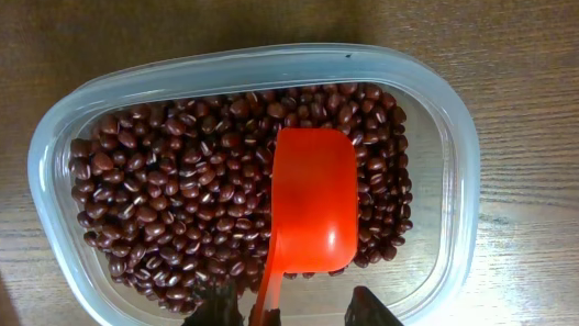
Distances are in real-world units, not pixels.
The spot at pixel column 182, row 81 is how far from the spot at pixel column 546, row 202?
About 20.5 centimetres

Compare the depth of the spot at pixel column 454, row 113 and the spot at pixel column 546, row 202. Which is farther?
The spot at pixel column 546, row 202

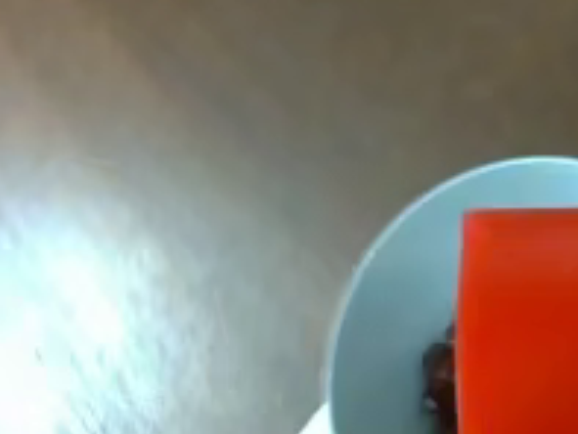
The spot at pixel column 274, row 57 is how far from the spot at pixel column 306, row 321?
About 11.8 centimetres

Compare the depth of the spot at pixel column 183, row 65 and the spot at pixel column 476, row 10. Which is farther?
The spot at pixel column 183, row 65

